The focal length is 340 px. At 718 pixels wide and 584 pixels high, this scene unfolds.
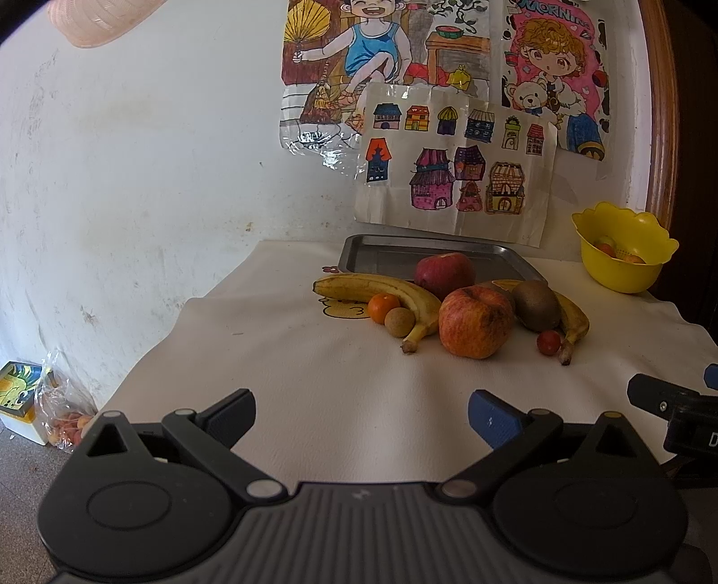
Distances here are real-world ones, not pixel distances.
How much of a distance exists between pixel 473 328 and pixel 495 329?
1.9 centimetres

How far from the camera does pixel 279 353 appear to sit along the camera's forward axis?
282 millimetres

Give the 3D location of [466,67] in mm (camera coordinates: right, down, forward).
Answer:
(188, -441, 459)

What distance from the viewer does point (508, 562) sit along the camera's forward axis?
0.04 meters

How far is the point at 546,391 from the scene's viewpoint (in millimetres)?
242

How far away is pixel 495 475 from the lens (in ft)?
0.20

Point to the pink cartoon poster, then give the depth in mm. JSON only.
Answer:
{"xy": [556, 68], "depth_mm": 436}

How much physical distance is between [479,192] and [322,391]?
484 millimetres

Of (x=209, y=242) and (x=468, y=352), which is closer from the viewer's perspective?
(x=468, y=352)

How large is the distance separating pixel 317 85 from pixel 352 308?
420mm

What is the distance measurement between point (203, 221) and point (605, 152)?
2.799 feet

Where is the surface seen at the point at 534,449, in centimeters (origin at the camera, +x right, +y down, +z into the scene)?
(4.3, 3.5, 7.0)

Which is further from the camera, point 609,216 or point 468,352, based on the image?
point 609,216

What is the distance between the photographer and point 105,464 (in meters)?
0.05

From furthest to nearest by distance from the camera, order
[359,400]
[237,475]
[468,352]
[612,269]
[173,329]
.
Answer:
[612,269] → [173,329] → [468,352] → [359,400] → [237,475]

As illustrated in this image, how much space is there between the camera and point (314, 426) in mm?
207

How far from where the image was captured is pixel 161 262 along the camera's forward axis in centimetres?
63.2

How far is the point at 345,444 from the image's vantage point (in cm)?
19.5
